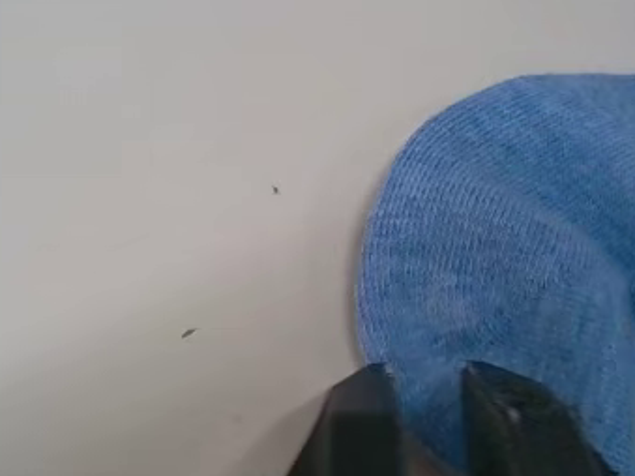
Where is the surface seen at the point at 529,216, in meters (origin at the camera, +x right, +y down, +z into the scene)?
(0.033, -0.003, 0.114)

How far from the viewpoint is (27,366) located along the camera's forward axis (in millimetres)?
104

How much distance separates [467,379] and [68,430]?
54 millimetres

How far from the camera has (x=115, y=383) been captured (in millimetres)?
104

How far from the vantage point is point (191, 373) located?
10.7 centimetres

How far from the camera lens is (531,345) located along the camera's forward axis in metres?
0.103

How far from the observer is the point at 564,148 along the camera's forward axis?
12.1 centimetres

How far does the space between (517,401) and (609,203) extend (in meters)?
0.053

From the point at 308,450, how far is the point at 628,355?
0.056m

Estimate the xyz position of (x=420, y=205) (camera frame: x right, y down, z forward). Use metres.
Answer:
(0.016, -0.005, 0.114)

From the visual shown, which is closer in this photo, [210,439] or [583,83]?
[210,439]

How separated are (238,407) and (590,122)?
0.074 meters

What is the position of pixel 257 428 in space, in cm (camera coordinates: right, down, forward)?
(-0.8, 2.7, 10.4)

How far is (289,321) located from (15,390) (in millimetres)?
39

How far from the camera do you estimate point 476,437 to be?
78 mm

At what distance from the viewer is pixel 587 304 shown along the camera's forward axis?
0.106 m

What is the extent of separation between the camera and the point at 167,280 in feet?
0.373

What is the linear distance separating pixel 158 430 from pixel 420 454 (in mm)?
36

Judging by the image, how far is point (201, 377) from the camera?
0.107 meters
